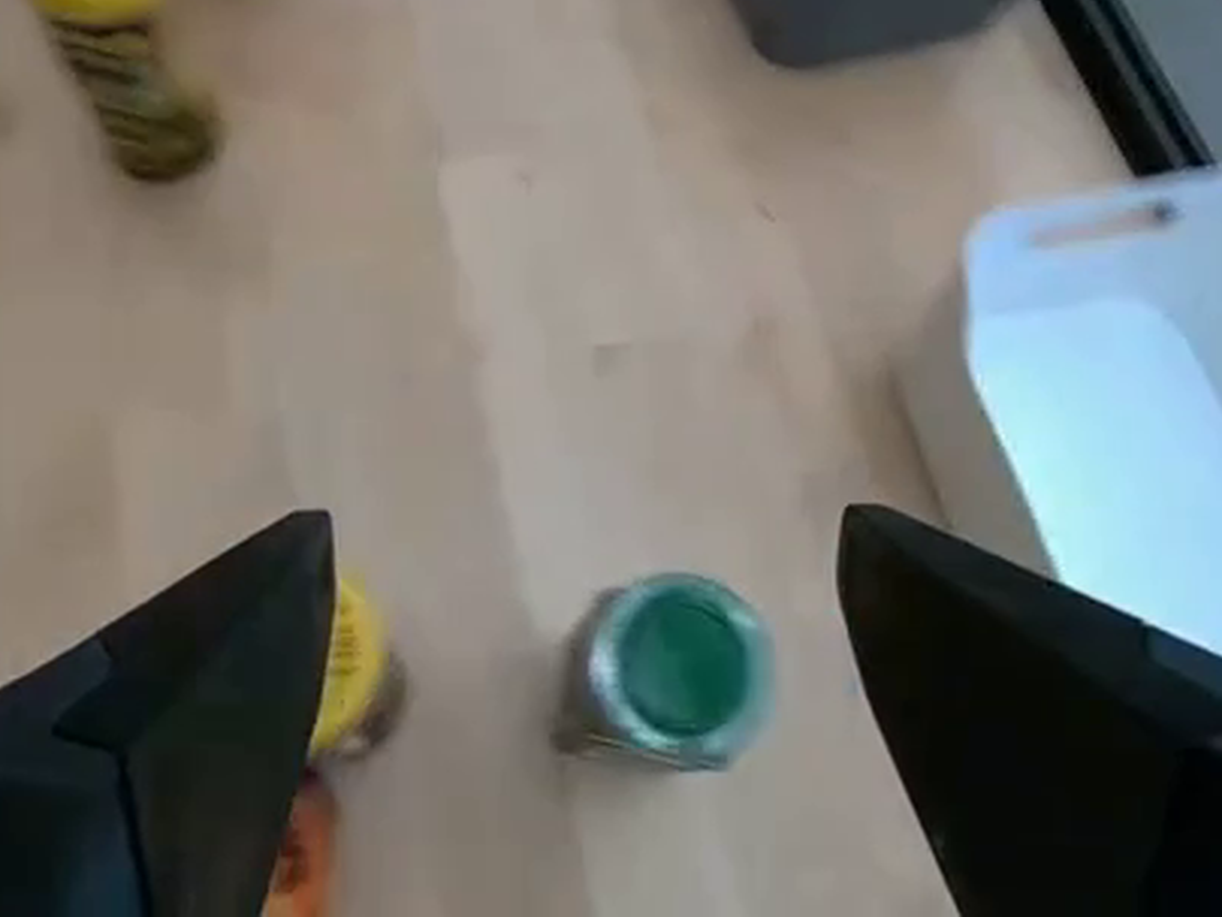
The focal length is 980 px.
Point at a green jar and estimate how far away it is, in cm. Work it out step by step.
Location: (671, 668)
Edges: (657, 765), (682, 573)
Span in the image = √((682 - 657)² + (765 - 573)²) = 194 px
True span ≈ 4.5 cm
Depth = focal length × true span / span in the image = 980 × 4.5 / 194 = 22.7 cm
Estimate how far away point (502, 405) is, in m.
0.376
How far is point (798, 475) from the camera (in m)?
0.367
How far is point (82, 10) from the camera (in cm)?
32.1
